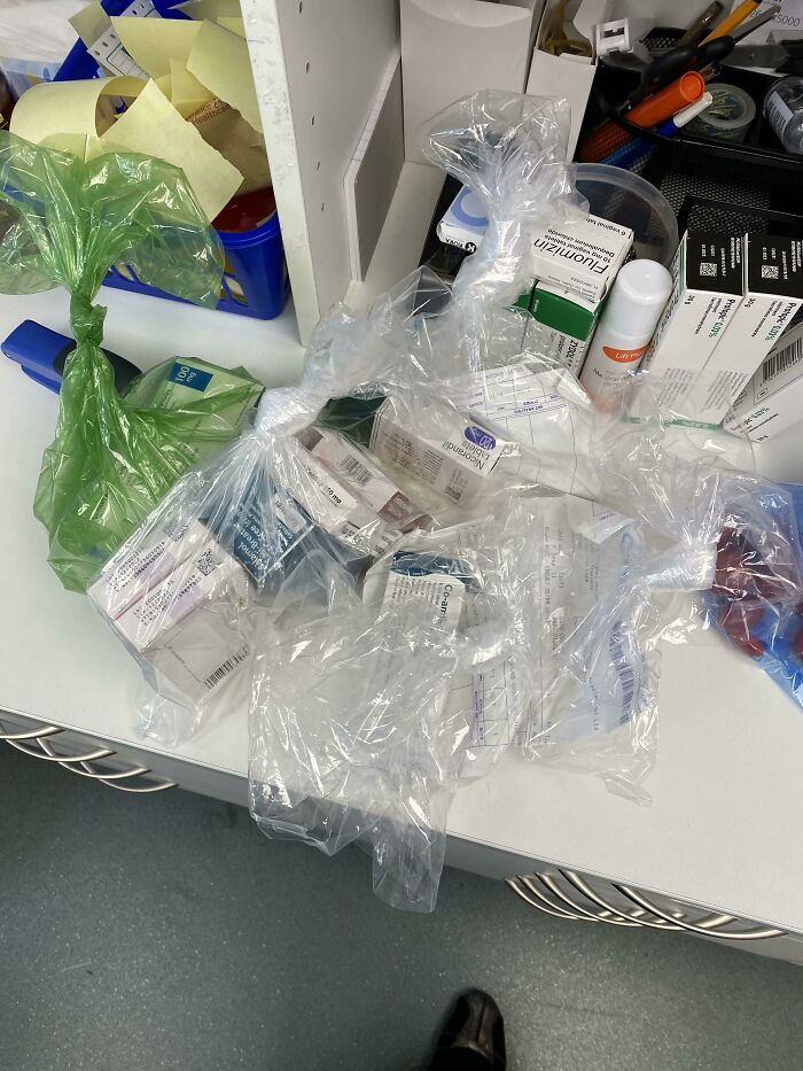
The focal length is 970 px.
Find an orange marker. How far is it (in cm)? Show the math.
Position in the image: (644, 116)
Endpoints: (578, 157), (703, 78)
Size in the image = sqrt((703 - 578)^2 + (157 - 78)^2) = 148 px
Physical size ≈ 11.4 cm
Distance = focal length * physical size / size in the image = 970 * 11.4 / 148 = 74.7 cm
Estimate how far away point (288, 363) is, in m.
0.86
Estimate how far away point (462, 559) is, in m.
0.71
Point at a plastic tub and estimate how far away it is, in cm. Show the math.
Position in the image: (631, 208)
Endpoints: (575, 164), (676, 248)
Size in the image = sqrt((676 - 575)^2 + (248 - 164)^2) = 131 px
Physical size ≈ 10.1 cm
Distance = focal length * physical size / size in the image = 970 * 10.1 / 131 = 74.8 cm
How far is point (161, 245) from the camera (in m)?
0.73
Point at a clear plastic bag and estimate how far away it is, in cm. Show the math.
Position in the image: (390, 696)
Endpoints: (314, 844), (480, 520)
Size in the image = sqrt((480 - 314)^2 + (844 - 520)^2) = 364 px
Physical size ≈ 25.9 cm
Distance = focal length * physical size / size in the image = 970 * 25.9 / 364 = 69.0 cm
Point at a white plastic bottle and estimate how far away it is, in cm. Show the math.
Position in the image: (625, 328)
Endpoints: (594, 401), (654, 261)
Size in the image = sqrt((654 - 594)^2 + (401 - 261)^2) = 152 px
Physical size ≈ 10.9 cm
Distance = focal length * physical size / size in the image = 970 * 10.9 / 152 = 69.6 cm
